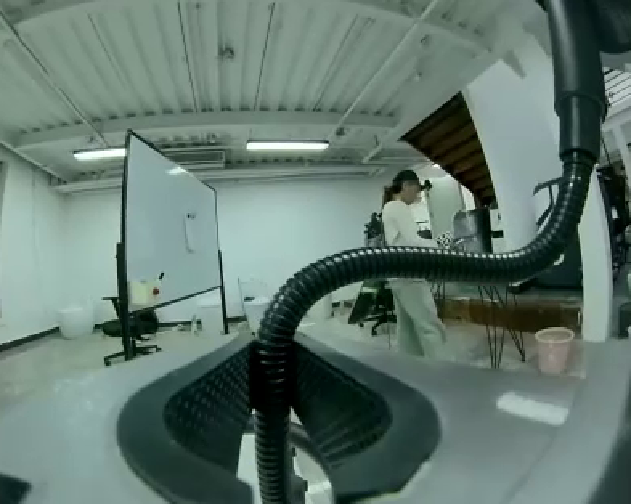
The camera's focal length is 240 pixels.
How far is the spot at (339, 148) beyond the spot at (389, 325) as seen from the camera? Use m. 1.20 meters
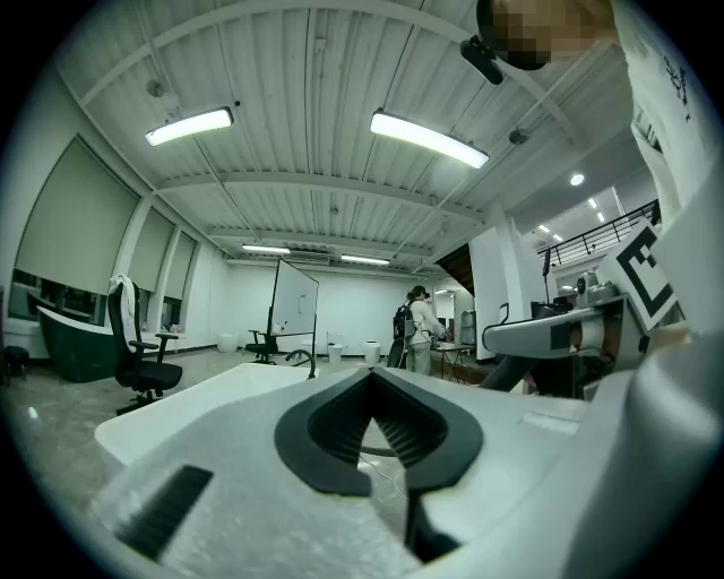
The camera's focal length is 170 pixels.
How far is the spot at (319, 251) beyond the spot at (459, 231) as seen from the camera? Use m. 1.34 meters
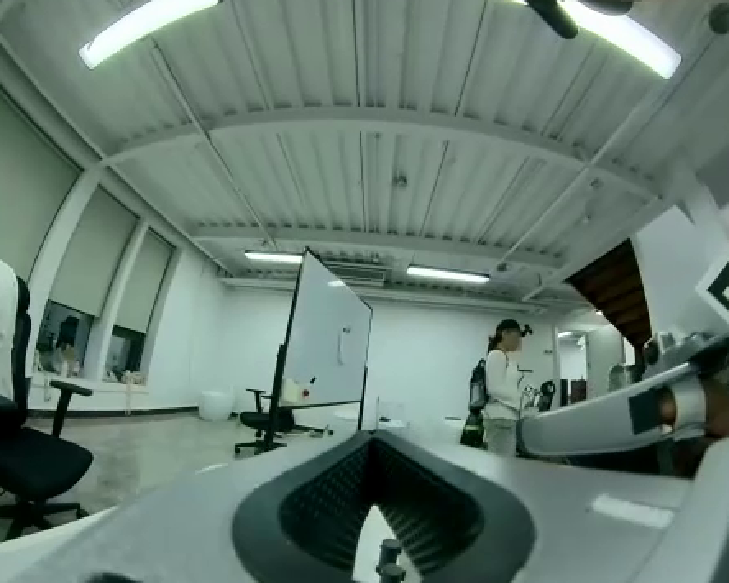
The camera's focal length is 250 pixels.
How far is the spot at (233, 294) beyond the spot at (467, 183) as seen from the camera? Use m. 2.39 meters
